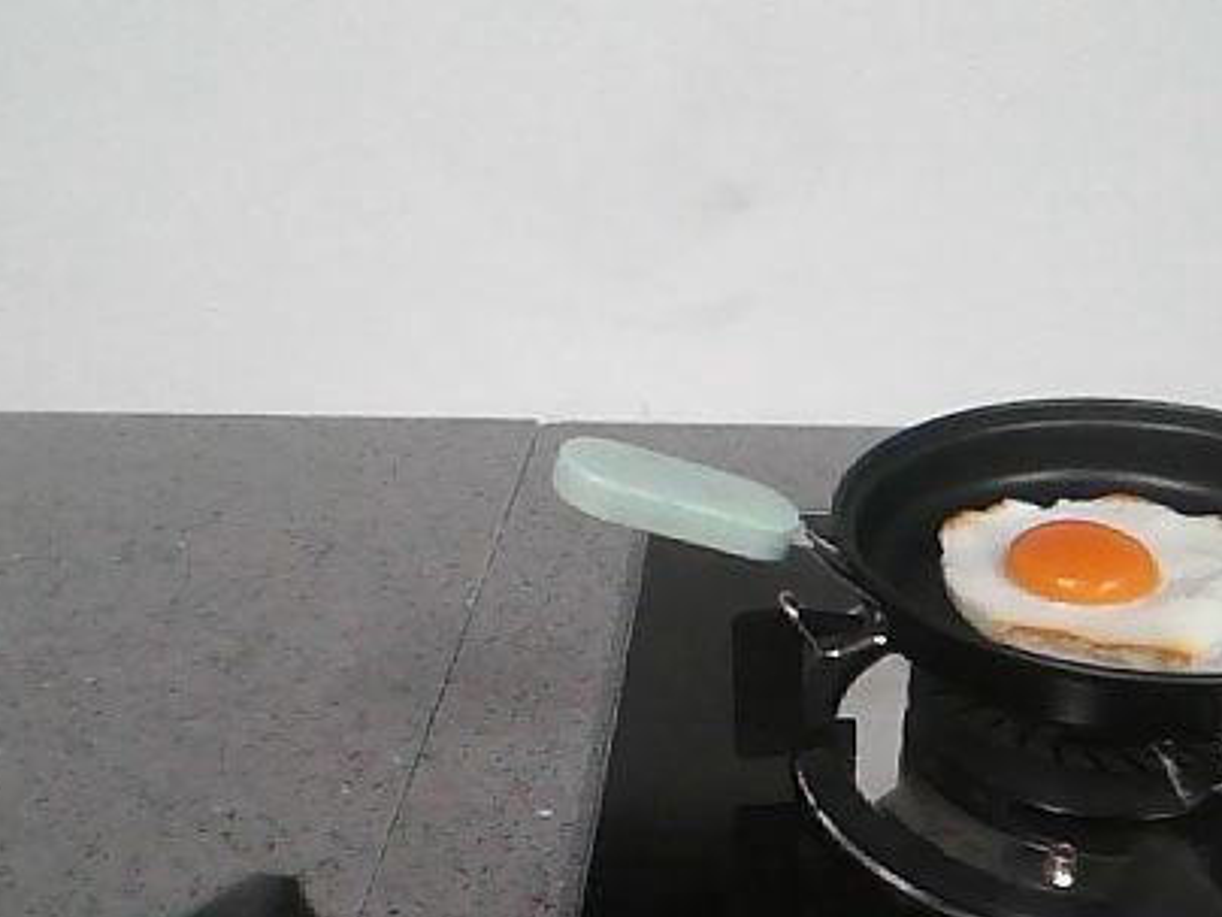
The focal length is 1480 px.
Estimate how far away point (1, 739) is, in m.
0.480
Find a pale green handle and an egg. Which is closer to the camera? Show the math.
Pale green handle: at (639, 488), depth: about 36.6 cm
Egg: at (1123, 579), depth: about 41.0 cm
Compare the depths: 36.6 < 41.0
Closer to the camera: pale green handle
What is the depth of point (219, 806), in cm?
45.2
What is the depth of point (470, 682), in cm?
51.2
